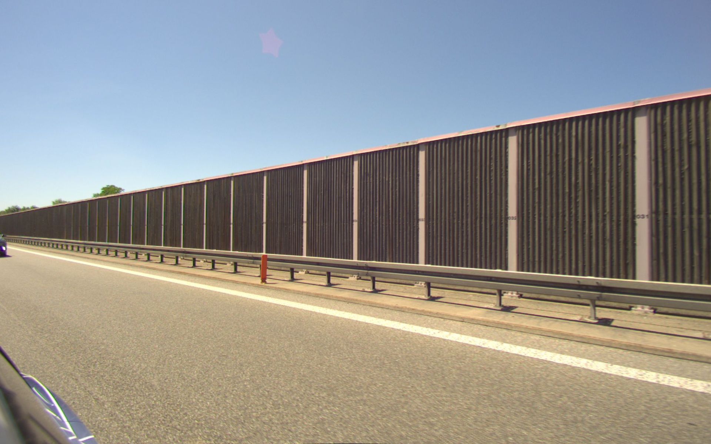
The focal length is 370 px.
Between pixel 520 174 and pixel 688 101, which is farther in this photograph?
pixel 520 174

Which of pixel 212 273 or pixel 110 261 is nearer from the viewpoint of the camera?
pixel 212 273

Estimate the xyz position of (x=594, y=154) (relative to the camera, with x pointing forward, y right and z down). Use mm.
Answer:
(6345, 4190, -1110)

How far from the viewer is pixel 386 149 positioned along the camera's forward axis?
9.12 metres

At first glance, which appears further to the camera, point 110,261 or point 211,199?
point 110,261

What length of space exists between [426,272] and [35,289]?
950 centimetres

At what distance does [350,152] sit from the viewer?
9.91m

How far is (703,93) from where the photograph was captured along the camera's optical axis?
5463 millimetres

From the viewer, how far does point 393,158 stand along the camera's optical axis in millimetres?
9026

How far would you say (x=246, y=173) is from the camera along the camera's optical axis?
1306cm

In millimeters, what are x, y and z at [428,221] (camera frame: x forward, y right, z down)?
(8359, 1783, 18)

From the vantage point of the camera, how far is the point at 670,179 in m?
5.67

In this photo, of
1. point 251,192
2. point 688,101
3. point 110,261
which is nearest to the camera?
point 688,101

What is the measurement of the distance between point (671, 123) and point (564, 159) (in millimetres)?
1503

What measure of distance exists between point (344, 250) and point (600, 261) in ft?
19.0

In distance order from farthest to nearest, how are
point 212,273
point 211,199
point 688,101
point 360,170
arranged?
point 211,199 → point 212,273 → point 360,170 → point 688,101

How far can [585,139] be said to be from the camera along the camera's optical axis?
6425mm

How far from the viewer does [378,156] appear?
940 centimetres

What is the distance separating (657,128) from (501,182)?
2464 mm

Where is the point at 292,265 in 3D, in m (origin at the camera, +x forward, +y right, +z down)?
(9.03, -1.40, 1.07)

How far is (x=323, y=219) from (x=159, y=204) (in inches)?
436

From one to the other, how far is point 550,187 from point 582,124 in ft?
3.80

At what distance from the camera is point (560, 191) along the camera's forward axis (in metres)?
6.62
